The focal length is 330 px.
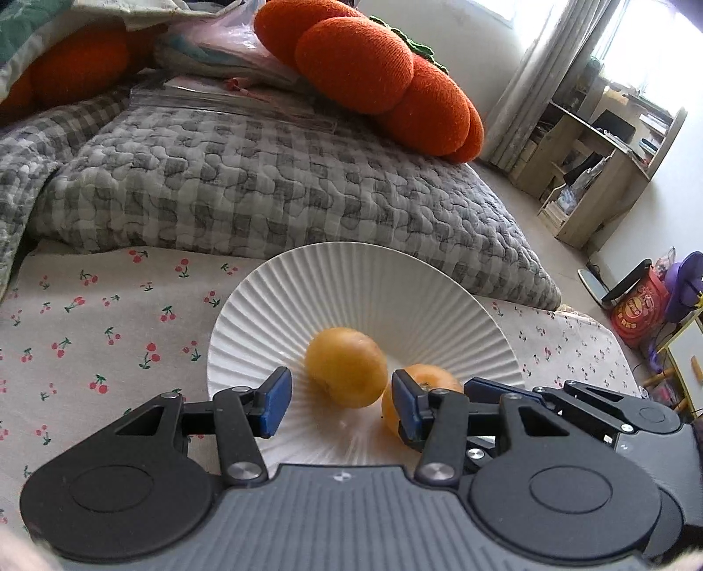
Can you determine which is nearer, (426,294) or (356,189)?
(426,294)

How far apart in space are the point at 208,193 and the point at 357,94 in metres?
0.19

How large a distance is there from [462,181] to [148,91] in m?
0.38

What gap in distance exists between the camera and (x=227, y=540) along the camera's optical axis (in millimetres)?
40

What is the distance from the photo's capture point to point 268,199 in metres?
0.24

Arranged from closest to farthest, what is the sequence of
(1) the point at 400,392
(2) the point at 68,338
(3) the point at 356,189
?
(1) the point at 400,392, (2) the point at 68,338, (3) the point at 356,189

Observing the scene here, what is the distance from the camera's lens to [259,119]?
0.990 ft

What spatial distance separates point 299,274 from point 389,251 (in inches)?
3.01

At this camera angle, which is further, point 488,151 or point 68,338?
point 488,151

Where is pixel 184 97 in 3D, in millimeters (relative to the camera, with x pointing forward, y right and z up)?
(284, -176, 227)

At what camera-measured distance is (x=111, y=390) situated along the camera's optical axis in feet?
0.53

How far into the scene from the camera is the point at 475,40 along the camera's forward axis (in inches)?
59.53

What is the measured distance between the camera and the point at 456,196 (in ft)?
1.06

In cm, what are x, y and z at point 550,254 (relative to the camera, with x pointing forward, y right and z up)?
(144.5, 109.3, 23.8)

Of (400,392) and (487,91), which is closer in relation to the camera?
(400,392)

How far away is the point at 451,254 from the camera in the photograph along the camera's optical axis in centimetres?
30.4

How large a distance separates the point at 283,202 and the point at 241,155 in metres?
0.06

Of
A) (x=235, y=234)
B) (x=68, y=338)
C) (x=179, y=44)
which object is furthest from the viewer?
(x=179, y=44)

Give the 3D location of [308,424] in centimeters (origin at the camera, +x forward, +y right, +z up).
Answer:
(17.7, -1.9, -7.1)

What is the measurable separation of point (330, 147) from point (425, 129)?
0.380ft

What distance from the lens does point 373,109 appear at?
30.8 centimetres

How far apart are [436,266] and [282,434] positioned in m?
0.21

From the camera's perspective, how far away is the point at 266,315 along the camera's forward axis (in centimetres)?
19.7
